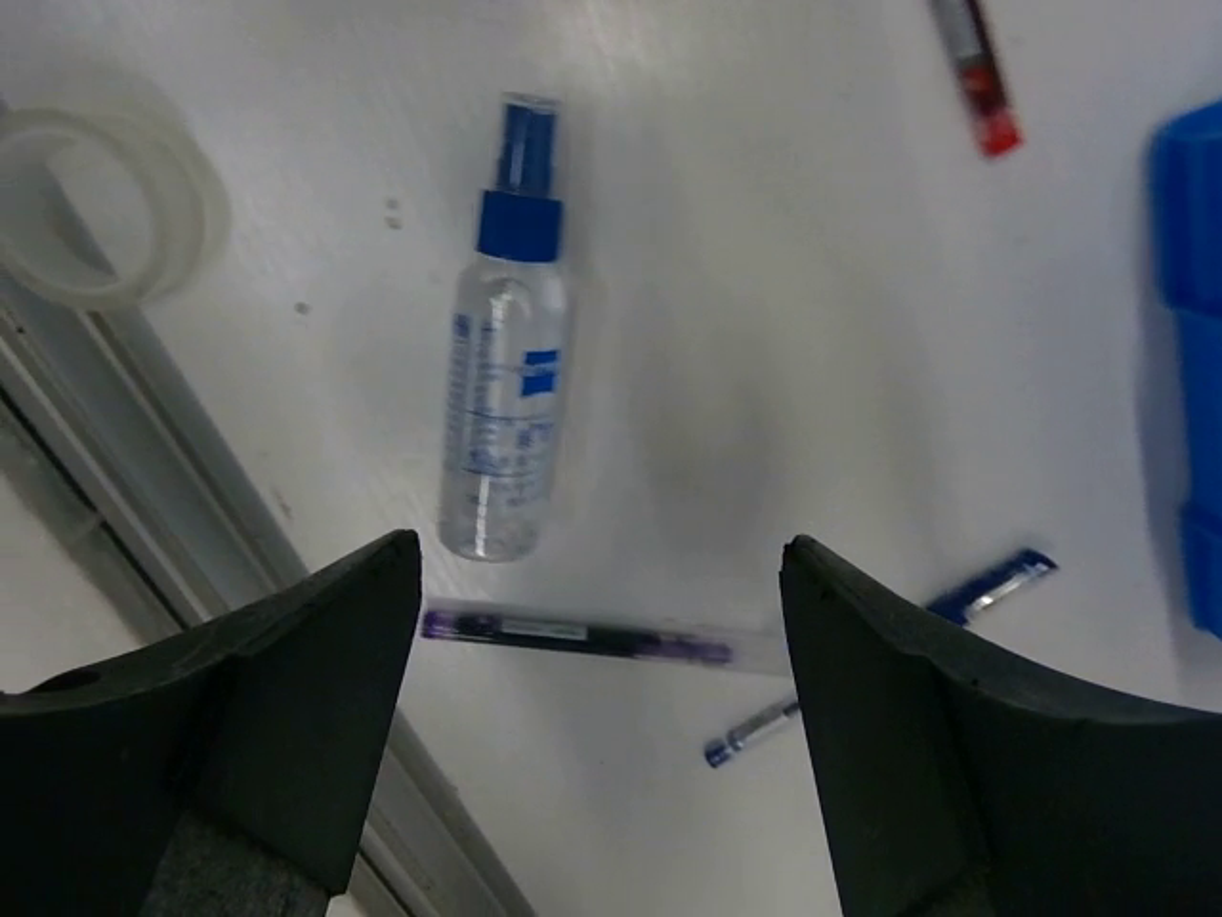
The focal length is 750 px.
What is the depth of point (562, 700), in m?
0.285
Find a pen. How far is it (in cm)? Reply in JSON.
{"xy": [969, 600], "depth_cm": 27.0}
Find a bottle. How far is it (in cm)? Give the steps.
Location: (510, 310)
Endpoints: (487, 561), (531, 99)
Span in pixels = √((531 − 487)² + (561 − 99)²) = 464 px
Actual span ≈ 13.1 cm
Distance from the camera = focal length × actual span ÷ span in pixels = 750 × 13.1 ÷ 464 = 21.2 cm
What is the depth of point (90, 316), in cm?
22.1
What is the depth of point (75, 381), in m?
0.229
